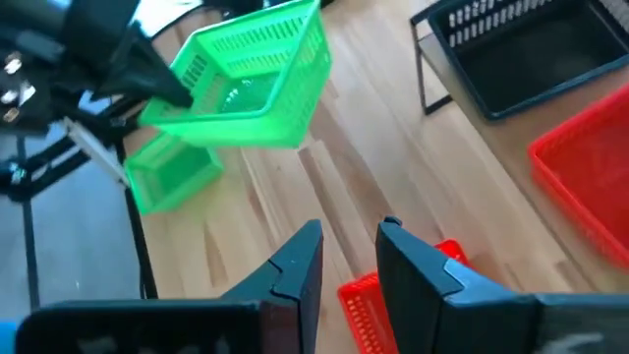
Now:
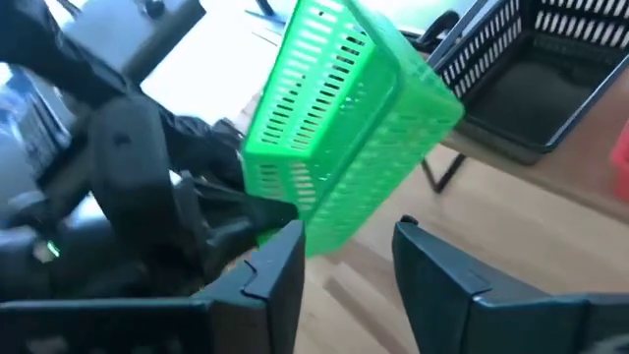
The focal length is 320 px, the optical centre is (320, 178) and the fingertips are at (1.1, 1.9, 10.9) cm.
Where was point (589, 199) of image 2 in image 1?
[511, 169]
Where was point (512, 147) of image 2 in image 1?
[476, 106]
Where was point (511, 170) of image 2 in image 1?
[475, 123]
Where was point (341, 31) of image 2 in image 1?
out of view
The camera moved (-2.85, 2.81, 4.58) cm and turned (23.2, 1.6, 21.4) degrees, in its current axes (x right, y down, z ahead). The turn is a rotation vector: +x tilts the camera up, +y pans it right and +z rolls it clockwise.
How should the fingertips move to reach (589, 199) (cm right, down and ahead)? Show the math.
Match in image 1: (511, 169)
Lens distortion: small
Without the rotation = (511, 169) rotated by (-23.2, -1.6, -21.4) degrees = (512, 229)
Shift in x = 512 - 589 = -77 px
Pixels from centre = 512 - 320 = 192 px
Depth = (focal length * move right - pixels from centre * move ahead) / shift = (320 * (-2.85) - 192 * 4.58) / (-77) = (-912 - 879.36) / (-77) = -1791.36 / (-77) = 23.3 cm
Right of the camera: about 19.9 cm
Down from the camera: about 1.5 cm
Offset = (right, down, depth) - fingertips = (19.9, 1.5, 23.3) - (1.1, 1.9, 10.9) = (18.8, -0.4, 12.4) cm
Between the fingers? no
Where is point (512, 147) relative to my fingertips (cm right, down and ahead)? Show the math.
Match in image 1: (476, 106)
Lens distortion: small
Without the rotation = (476, 106) rotated by (-23.2, -1.6, -21.4) degrees = (448, 186)
Shift in x = 448 - 512 = -64 px
Pixels from centre = 448 - 320 = 128 px
Depth = (focal length * move right - pixels from centre * move ahead) / shift = (320 * (-2.85) - 128 * 4.58) / (-64) = (-912 - 586.24) / (-64) = -1498.24 / (-64) = 23.4 cm
Right of the camera: about 14.2 cm
Down from the camera: about -2.2 cm
Offset = (right, down, depth) - fingertips = (14.2, -2.2, 23.4) - (1.1, 1.9, 10.9) = (13.1, -4.1, 12.5) cm
Between the fingers? no
